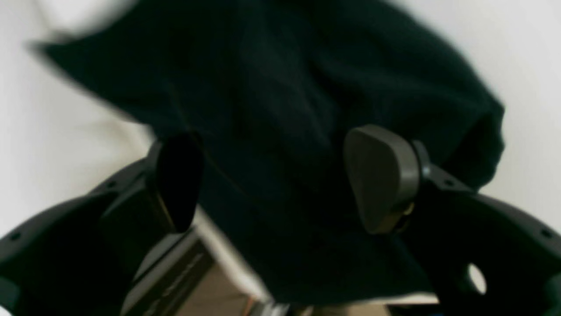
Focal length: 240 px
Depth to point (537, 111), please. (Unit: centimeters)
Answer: Around 12.0 centimeters.
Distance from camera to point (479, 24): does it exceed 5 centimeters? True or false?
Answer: True.
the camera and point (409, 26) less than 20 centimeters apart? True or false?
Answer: True.
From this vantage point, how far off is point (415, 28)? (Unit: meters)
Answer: Looks like 0.114 meters.
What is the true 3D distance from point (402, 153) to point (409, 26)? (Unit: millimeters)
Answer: About 80 millimeters apart.
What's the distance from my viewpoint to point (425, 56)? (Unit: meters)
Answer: The camera is 0.111 meters from point (425, 56).
